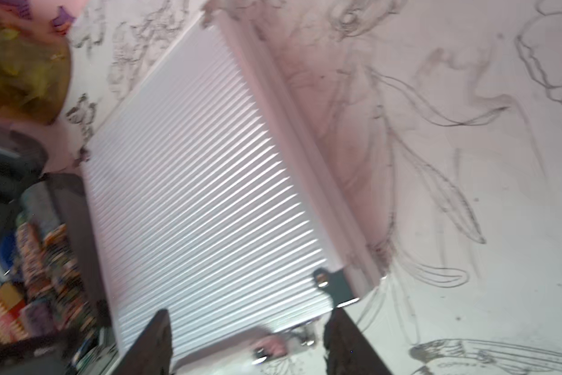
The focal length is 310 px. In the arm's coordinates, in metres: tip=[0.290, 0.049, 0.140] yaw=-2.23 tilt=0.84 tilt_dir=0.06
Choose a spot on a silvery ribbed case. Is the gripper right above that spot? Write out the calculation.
Silvery ribbed case: at (221, 214)
Going straight down, the gripper lands at: (333, 279)
Gap right in the picture ~ -0.074 m
Gap up in the picture ~ 0.027 m
Picture right, in the arm's axes = (cos(yaw), sin(yaw)) = (cos(-2.23), sin(-2.23)) = (-0.612, -0.790)
Picture up, in the arm's axes = (-sin(yaw), cos(yaw)) = (0.790, -0.612)
Move = gap right * picture right + gap up * picture up = -0.074 * (-0.612, -0.790) + 0.027 * (0.790, -0.612) = (0.067, 0.042) m
Goal = tip + move = (0.290, 0.049) + (0.067, 0.042) = (0.357, 0.091) m
Length of the move = sqrt(0.067**2 + 0.042**2) = 0.079 m
Lined up (within 0.02 m)? 0.079 >= 0.02, so no
